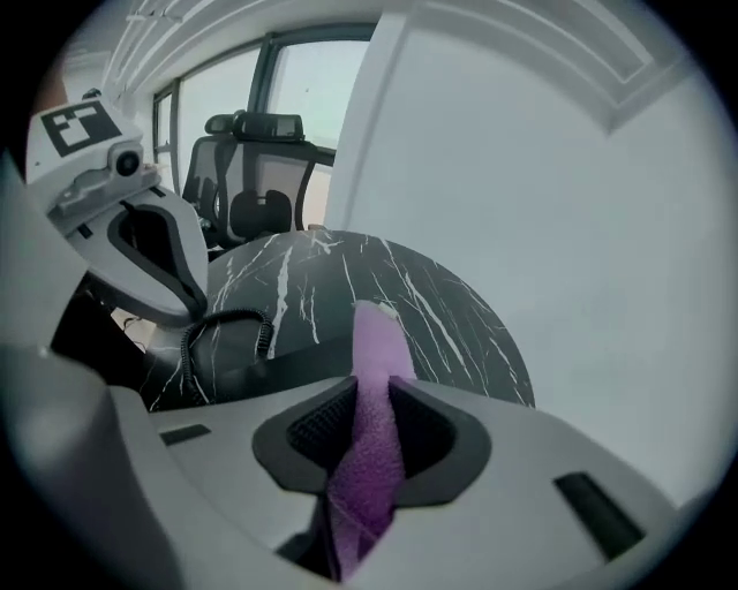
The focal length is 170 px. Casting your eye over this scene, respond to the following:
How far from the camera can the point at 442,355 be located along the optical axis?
31.7 centimetres

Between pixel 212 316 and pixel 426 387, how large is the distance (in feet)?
1.087

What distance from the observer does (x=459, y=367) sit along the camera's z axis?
306 millimetres

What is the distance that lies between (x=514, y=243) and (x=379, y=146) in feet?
2.321

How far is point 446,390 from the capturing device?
81 millimetres

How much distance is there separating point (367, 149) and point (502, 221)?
0.653 m

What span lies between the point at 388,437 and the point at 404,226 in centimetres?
81.3

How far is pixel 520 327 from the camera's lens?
23.13 inches

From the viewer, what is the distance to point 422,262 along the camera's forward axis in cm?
57.5

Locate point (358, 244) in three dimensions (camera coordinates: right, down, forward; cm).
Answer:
(-4.9, -15.3, 54.1)

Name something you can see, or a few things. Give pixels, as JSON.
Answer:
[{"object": "purple cloth", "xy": [373, 356]}]

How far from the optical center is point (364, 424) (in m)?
0.093

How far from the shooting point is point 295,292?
0.334 meters

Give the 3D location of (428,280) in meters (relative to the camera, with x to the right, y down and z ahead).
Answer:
(0.162, -0.036, 0.498)

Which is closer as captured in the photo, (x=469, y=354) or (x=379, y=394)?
(x=379, y=394)

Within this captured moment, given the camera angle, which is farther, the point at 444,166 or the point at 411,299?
the point at 444,166

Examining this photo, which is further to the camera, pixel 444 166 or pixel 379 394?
pixel 444 166

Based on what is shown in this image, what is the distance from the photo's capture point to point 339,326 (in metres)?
0.306
